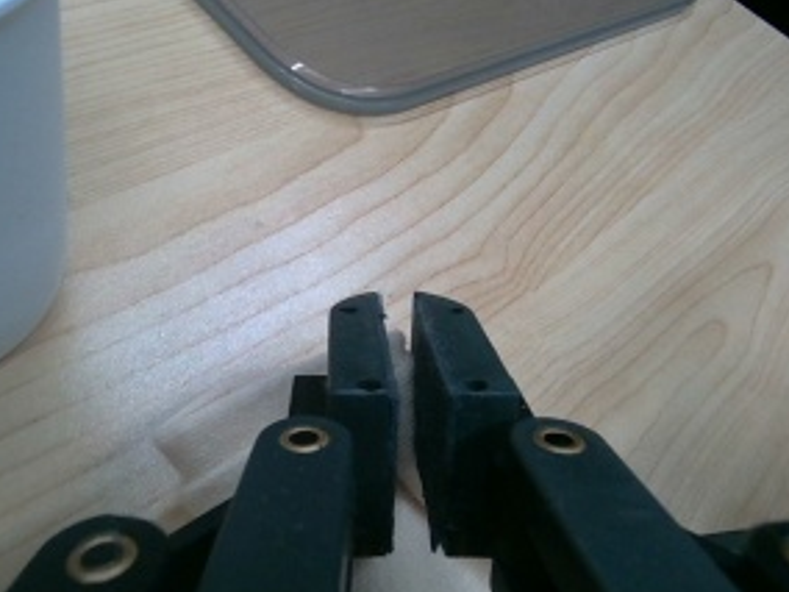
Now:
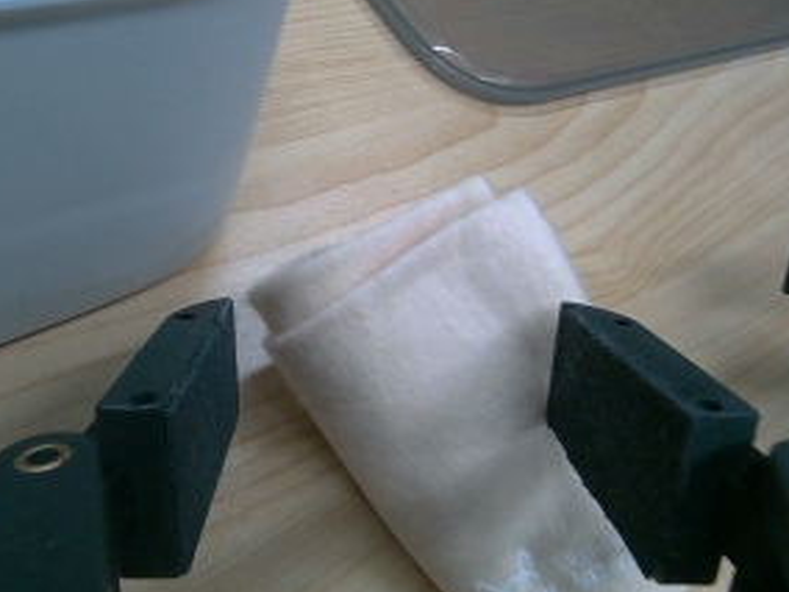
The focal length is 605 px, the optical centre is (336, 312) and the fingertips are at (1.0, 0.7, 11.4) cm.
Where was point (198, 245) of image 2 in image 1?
[29, 322]
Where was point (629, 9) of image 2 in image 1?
[489, 4]
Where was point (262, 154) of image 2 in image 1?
[107, 202]
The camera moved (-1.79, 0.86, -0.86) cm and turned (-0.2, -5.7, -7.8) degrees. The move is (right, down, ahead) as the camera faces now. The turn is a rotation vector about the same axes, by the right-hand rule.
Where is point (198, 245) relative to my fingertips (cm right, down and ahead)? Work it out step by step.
In image 1: (29, 322)
Lens distortion: small
Without the rotation = (29, 322) rotated by (0.2, 5.7, 7.8) degrees = (103, 284)
Disparity in x = 103 - 198 = -95 px
Pixels from centre = 103 - 336 = -233 px
Depth = (focal length × move right - pixels from centre × move ahead) / disparity = (605 × (-1.79) - (-233) × (-0.86)) / (-95) = (-1082.95 - 200.38) / (-95) = -1283.33 / (-95) = 13.5 cm
Right of the camera = (x - centre x) × depth / focal length = (198 - 336) × 13.5 / 605 = -3.1 cm
Down from the camera = (y - centre y) × depth / focal length = (245 - 312) × 13.5 / 605 = -1.5 cm
From the fingertips = (right, down, depth) - fingertips = (-3.1, -1.5, 13.5) - (1.0, 0.7, 11.4) = (-4.1, -2.2, 2.1) cm
Is that point where the fingertips would close? no
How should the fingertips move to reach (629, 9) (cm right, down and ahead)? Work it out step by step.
In image 1: (489, 4)
Lens distortion: small
Without the rotation = (489, 4) rotated by (0.2, 5.7, 7.8) degrees = (598, 19)
Disparity in x = 598 - 629 = -31 px
Pixels from centre = 598 - 336 = 262 px
Depth = (focal length × move right - pixels from centre × move ahead) / disparity = (605 × (-1.79) - 262 × (-0.86)) / (-31) = (-1082.95 - (-225.32)) / (-31) = -857.63 / (-31) = 27.7 cm
Right of the camera ≈ 13.5 cm
Down from the camera ≈ -14.1 cm
From the fingertips = (right, down, depth) - fingertips = (13.5, -14.1, 27.7) - (1.0, 0.7, 11.4) = (12.5, -14.8, 16.3) cm
Is that point where the fingertips would close? no
